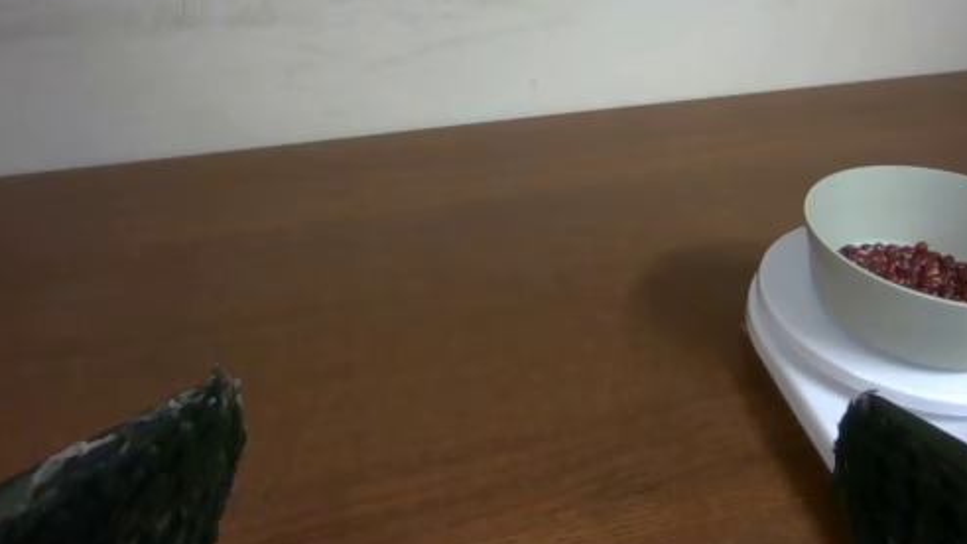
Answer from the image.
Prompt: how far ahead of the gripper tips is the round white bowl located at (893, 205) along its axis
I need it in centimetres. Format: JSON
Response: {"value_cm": 24.1}

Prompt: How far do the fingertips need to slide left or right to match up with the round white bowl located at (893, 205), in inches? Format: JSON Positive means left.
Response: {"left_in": -7.4}

